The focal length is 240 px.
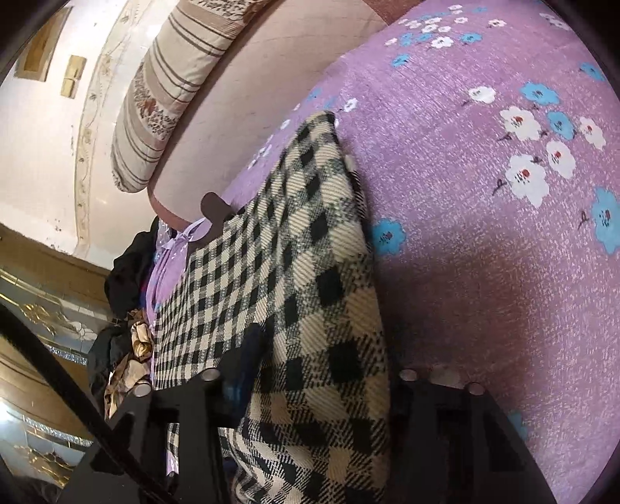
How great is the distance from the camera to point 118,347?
532 mm

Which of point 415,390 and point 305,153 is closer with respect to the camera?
point 415,390

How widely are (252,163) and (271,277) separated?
294 mm

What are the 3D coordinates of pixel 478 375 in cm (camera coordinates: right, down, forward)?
(6.8, 4.3, 6.8)

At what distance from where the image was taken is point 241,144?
15.62 inches

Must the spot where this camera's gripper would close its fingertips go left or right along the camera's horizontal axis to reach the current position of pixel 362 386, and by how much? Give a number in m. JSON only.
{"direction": "right", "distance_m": 0.018}

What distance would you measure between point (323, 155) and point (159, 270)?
26.43 inches

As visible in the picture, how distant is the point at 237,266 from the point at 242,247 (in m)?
0.02

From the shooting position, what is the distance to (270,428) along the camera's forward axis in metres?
0.10

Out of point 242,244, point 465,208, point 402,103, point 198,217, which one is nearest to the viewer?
point 465,208

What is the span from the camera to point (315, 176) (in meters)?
0.12

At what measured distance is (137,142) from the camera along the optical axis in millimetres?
369

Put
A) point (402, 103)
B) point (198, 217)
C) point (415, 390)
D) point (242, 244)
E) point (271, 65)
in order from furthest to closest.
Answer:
point (198, 217)
point (271, 65)
point (242, 244)
point (402, 103)
point (415, 390)

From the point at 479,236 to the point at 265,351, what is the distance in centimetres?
11.7

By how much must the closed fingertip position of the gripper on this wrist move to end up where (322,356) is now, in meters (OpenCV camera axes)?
(0.005, -0.003, -0.044)

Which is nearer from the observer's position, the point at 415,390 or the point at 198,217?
the point at 415,390

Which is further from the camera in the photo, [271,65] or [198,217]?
[198,217]

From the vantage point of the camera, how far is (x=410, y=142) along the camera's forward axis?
0.411 ft

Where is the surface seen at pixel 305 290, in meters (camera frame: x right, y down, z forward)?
(0.000, 0.010, 0.102)

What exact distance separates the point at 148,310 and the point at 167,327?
0.39 metres

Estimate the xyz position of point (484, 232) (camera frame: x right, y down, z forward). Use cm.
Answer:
(7.8, -1.5, 8.2)

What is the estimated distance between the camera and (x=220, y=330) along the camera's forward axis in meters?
0.18

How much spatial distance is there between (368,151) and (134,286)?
36.46 inches

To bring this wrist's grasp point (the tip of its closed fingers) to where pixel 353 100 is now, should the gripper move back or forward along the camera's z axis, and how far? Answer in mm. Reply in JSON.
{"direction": "forward", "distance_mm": 59}

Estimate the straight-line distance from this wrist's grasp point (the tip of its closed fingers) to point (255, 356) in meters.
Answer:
0.04

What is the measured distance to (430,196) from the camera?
0.11 meters

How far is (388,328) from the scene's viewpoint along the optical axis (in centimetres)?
10.9
